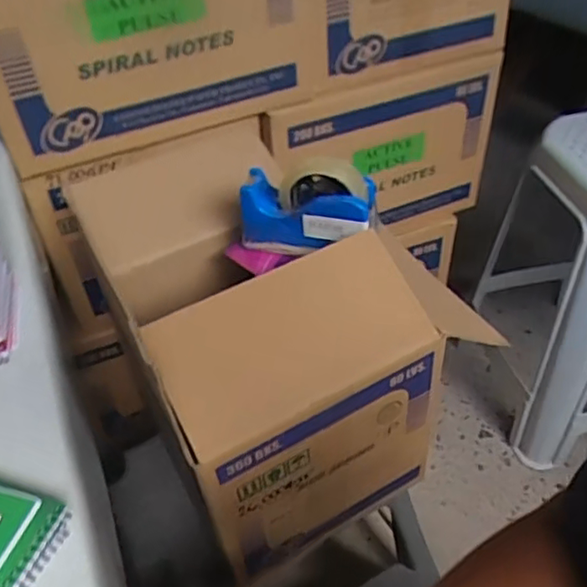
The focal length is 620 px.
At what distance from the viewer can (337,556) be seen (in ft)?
3.808

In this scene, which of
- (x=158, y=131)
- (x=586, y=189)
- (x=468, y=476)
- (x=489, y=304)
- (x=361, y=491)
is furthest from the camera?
(x=489, y=304)

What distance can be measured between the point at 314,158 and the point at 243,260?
9.74 inches

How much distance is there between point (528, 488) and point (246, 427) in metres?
0.881

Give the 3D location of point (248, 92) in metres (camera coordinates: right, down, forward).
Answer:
(-0.061, -0.272, 0.835)

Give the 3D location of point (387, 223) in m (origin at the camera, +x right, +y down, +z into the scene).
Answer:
(0.167, -0.124, 1.093)

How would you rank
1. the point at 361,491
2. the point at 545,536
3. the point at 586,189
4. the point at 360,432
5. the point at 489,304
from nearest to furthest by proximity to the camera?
the point at 545,536, the point at 360,432, the point at 361,491, the point at 586,189, the point at 489,304

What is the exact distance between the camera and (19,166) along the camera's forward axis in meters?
0.768

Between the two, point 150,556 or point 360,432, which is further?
point 150,556

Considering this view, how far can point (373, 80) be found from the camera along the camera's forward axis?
896 mm

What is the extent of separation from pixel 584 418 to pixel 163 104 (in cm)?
93.9

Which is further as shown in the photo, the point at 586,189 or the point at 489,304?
the point at 489,304

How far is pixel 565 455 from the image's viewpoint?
1225 mm

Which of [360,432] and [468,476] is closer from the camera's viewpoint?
[360,432]

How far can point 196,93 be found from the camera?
80.1cm

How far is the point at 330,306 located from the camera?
61.3 centimetres

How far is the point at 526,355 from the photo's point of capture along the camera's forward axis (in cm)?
148.4

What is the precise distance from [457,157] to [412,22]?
29.3 centimetres

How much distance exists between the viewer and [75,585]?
0.348 metres

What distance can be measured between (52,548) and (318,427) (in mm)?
295

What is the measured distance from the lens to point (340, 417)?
0.613m

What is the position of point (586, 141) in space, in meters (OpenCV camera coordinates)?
(0.496, -0.258, 1.042)

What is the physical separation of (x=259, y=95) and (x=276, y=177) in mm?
112
